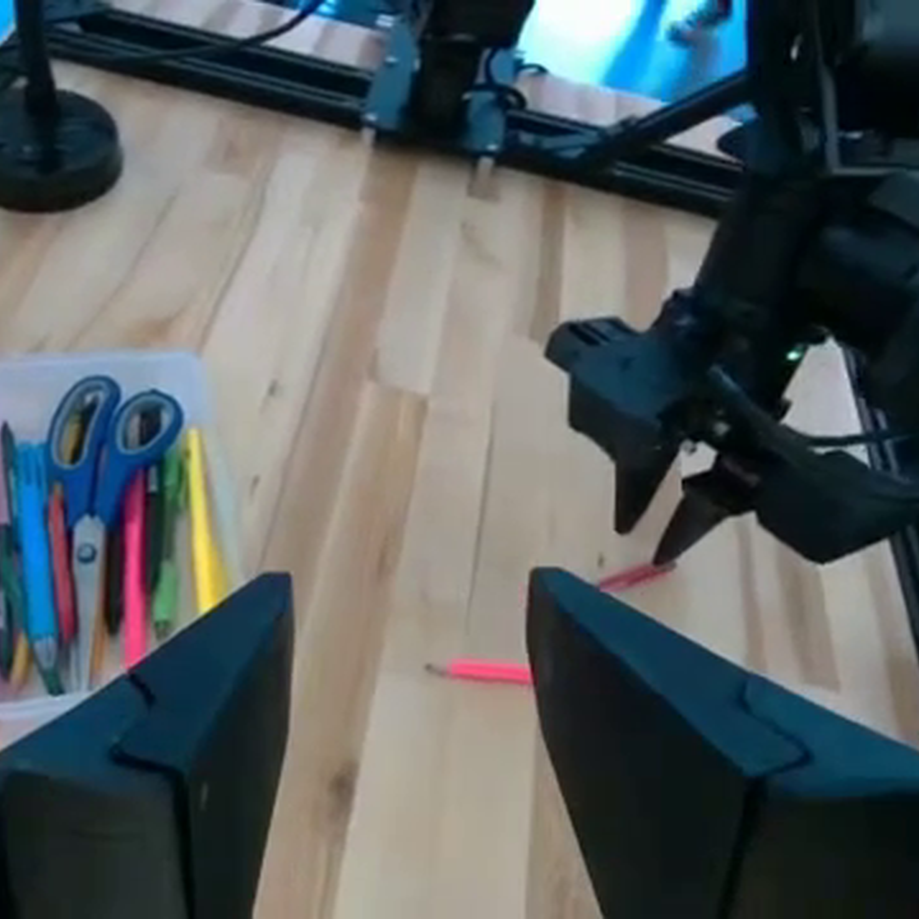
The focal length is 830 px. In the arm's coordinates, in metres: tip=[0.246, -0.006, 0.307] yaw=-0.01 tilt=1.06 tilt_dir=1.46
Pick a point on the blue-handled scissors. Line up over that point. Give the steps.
Blue-handled scissors: pixel (121, 445)
Where the gripper would land: below the picture
Gap right in the picture: about -0.089 m
Gap up in the picture: about 0.255 m
Picture right, in the arm's axes = (cos(yaw), sin(yaw)) = (cos(-0.01), sin(-0.01)) = (1.000, -0.010)
Picture up, in the arm's axes = (-sin(yaw), cos(yaw)) = (0.010, 1.000)
Move = gap right * picture right + gap up * picture up = -0.089 * (1.000, -0.010) + 0.255 * (0.010, 1.000) = (-0.086, 0.256) m
Target = tip + move = (0.246, -0.006) + (-0.086, 0.256) = (0.160, 0.250) m
Distance to move = sqrt((-0.086)^2 + 0.256^2) = 0.270 m
Lined up to begin with (within 0.02 m)? 0.270 >= 0.02, so no
